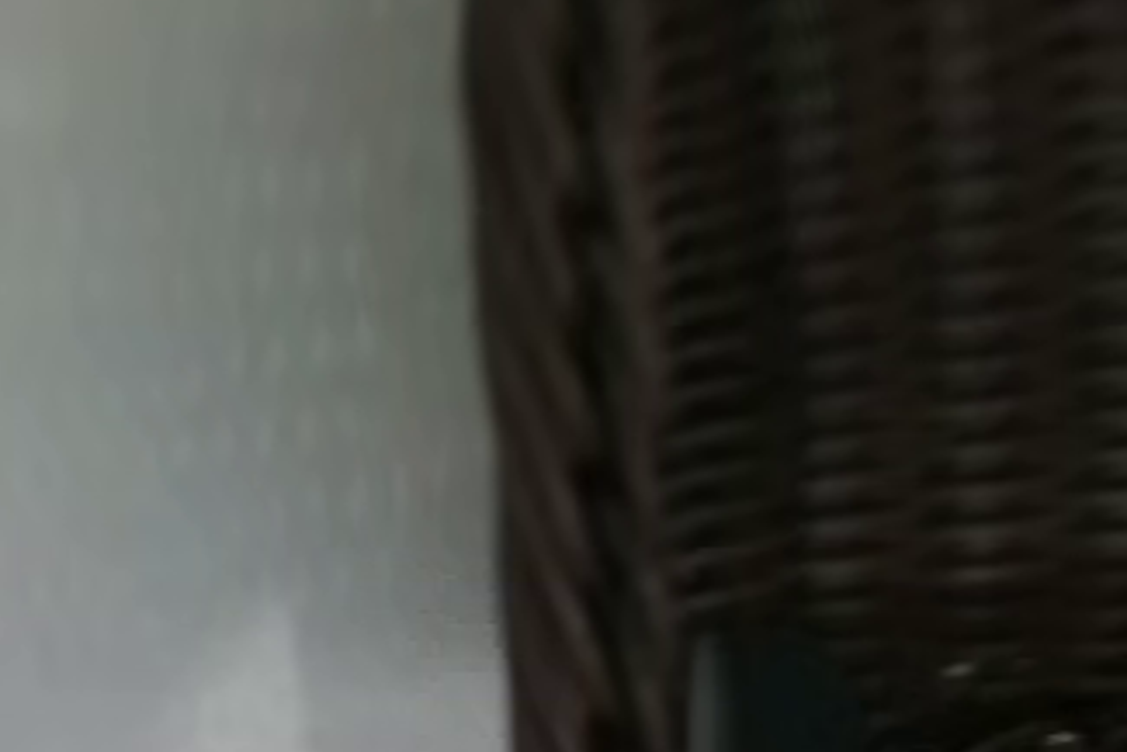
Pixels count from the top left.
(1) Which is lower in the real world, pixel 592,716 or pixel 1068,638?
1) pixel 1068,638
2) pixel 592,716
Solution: 1
